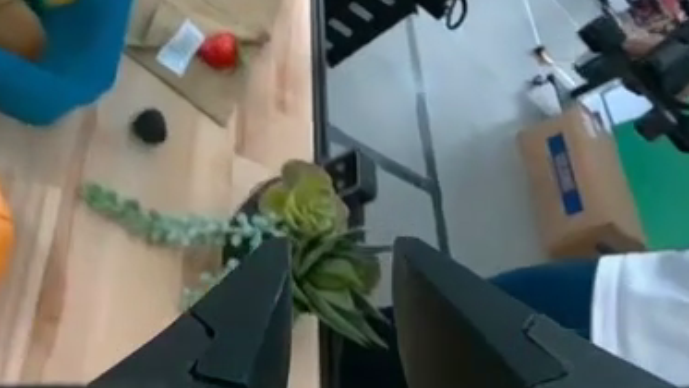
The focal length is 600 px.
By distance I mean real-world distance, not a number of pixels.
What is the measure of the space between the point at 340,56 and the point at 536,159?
8.137 feet

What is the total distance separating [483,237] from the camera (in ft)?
8.757

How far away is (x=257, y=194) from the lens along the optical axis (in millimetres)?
434

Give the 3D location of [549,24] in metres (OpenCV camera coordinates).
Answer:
(1.519, -1.263, 4.524)

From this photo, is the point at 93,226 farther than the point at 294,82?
No

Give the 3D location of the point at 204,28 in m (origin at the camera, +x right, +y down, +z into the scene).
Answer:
(-0.125, -0.147, 0.516)

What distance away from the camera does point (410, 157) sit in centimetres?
247.3

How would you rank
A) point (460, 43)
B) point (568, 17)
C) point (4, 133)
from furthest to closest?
1. point (568, 17)
2. point (460, 43)
3. point (4, 133)

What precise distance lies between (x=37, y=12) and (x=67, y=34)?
2.4cm

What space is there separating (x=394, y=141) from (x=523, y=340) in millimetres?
2362

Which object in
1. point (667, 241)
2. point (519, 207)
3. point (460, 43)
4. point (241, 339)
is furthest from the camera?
point (460, 43)

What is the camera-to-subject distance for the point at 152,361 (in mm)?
62

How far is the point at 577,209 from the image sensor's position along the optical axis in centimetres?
291.7

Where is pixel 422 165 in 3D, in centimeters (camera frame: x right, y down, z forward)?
(31.5, -12.1, 251.1)

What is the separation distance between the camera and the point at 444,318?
0.082 metres

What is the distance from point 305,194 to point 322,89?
0.778ft

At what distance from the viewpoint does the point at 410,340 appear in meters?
0.096

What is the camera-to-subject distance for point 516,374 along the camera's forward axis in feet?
0.210

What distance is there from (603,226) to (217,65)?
2635mm

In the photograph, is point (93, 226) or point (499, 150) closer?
point (93, 226)

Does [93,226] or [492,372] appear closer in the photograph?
[492,372]

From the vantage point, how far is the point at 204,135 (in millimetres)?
481

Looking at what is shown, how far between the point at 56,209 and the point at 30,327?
0.245 ft
